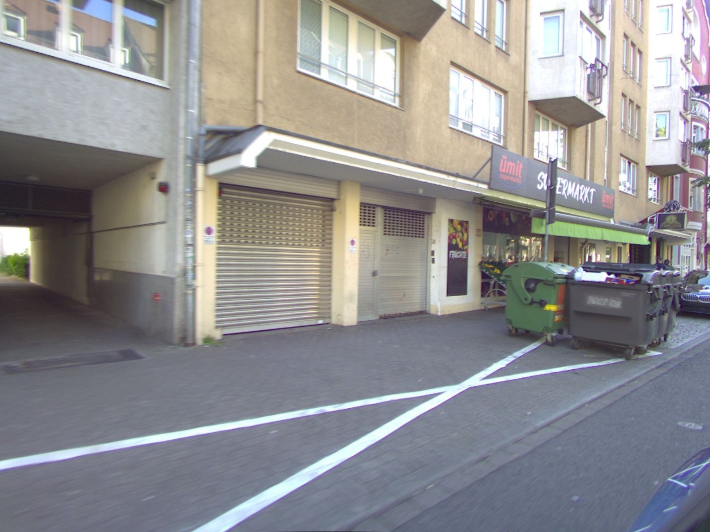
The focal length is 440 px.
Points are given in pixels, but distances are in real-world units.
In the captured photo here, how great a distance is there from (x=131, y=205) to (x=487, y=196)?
850 cm

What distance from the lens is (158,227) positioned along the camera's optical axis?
292 inches

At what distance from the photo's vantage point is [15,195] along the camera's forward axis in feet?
31.5

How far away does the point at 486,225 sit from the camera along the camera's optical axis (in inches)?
525

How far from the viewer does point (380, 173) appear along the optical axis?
8.70 m

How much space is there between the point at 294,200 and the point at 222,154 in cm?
244

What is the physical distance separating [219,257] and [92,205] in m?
5.22

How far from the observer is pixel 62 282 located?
13.9m

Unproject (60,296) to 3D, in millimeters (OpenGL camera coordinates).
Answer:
(-8969, -912, -12921)

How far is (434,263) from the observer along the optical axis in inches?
465

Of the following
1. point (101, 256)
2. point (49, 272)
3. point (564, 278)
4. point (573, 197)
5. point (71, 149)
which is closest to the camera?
point (71, 149)

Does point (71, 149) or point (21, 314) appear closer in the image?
point (71, 149)

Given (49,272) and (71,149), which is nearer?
(71,149)

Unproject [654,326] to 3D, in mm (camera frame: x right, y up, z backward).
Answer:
(4903, -956, -7552)

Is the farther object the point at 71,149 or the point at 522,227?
the point at 522,227

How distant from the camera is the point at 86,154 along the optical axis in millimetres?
6933

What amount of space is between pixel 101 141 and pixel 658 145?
26.8 metres

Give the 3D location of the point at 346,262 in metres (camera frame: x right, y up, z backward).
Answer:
(-0.19, 0.08, -9.28)

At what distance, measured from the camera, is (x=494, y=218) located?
44.8ft

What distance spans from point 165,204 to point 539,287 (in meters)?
6.75

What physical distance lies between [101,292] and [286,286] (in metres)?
4.89

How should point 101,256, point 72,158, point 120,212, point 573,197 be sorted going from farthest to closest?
point 573,197 → point 101,256 → point 120,212 → point 72,158

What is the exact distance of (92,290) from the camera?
1078 centimetres
